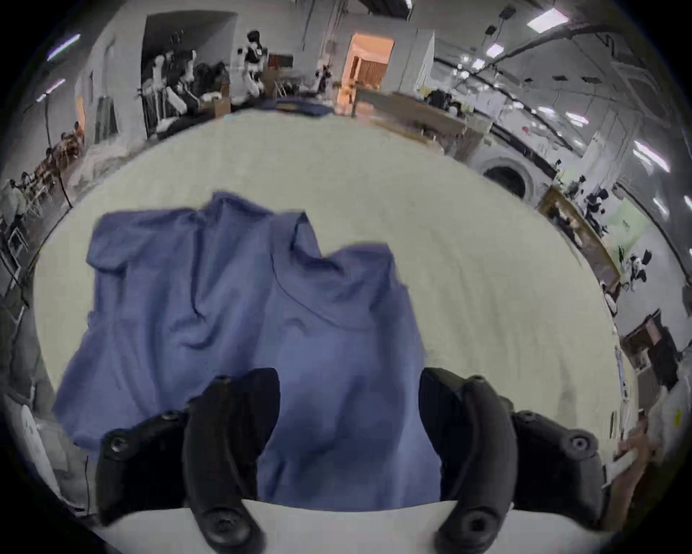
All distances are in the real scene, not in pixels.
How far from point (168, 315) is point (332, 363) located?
140 millimetres

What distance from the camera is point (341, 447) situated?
10.8 cm

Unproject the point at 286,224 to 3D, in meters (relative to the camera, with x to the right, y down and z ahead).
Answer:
(-0.058, -0.051, 0.189)

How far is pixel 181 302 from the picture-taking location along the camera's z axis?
5.16 inches

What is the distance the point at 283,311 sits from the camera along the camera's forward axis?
0.517 feet

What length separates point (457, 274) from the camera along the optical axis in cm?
23.0

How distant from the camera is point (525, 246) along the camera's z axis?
14.00 inches

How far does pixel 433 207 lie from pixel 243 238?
0.30m

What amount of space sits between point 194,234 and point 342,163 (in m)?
0.29

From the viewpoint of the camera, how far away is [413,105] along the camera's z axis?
0.92 meters

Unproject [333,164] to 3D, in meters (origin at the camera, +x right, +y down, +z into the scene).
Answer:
(-0.022, -0.203, 0.333)

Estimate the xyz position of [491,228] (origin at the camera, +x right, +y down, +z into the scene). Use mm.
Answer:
(296, -101, 345)

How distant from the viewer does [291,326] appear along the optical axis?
0.15 meters

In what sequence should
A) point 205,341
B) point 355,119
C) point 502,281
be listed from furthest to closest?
point 355,119 → point 502,281 → point 205,341

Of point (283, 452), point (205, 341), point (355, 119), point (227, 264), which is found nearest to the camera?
point (283, 452)

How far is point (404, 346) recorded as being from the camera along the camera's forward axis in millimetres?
156

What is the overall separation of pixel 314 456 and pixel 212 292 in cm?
14.3

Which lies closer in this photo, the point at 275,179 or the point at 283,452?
the point at 283,452

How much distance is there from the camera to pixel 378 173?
1.151ft

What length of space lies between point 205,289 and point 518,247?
1.721 ft

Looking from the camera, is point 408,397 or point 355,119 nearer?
point 408,397

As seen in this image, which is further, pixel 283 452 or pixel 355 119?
pixel 355 119

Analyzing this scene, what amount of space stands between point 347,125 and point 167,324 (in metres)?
0.72
